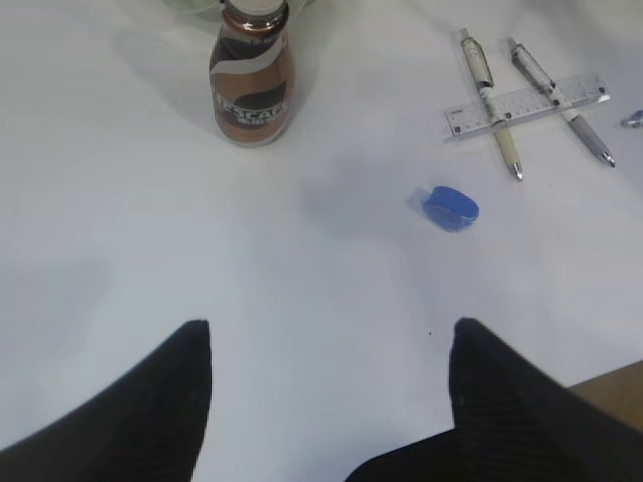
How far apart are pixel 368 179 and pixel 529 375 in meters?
0.33

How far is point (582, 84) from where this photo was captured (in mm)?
457

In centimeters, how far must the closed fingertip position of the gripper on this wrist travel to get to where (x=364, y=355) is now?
26.3

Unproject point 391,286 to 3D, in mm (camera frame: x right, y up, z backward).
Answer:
(54, -49, -389)

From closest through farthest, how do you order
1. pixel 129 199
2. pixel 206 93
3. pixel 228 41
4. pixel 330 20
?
pixel 228 41 < pixel 129 199 < pixel 206 93 < pixel 330 20

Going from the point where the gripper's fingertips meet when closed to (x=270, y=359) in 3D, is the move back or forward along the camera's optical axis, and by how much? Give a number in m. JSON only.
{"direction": "forward", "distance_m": 0.241}

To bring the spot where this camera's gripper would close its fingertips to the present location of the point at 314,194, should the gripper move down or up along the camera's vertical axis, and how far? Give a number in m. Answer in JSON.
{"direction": "up", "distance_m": 0.056}

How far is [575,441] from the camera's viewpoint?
0.230 feet

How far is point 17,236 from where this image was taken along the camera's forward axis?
14.05 inches

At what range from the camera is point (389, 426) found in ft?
1.19

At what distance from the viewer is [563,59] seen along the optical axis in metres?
0.47

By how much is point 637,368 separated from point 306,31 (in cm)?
39.3

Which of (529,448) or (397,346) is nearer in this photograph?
(529,448)

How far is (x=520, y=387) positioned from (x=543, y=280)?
1.164 ft

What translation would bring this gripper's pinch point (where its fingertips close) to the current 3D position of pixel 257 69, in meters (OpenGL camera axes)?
(-0.042, 0.126, -0.182)

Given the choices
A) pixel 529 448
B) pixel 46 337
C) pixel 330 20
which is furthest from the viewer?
pixel 330 20

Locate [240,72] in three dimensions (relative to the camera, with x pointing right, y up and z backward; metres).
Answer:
(-0.050, 0.094, -0.305)

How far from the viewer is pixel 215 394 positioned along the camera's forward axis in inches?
13.79

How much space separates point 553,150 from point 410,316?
0.662ft

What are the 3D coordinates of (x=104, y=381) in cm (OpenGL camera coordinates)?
(-14.9, -10.7, -34.2)

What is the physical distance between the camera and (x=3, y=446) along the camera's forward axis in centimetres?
32.2

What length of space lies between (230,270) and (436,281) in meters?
0.16

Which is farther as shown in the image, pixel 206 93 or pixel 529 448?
pixel 206 93

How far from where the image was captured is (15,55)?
1.282ft

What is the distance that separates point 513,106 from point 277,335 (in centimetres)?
28.4

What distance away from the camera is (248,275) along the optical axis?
37.5cm
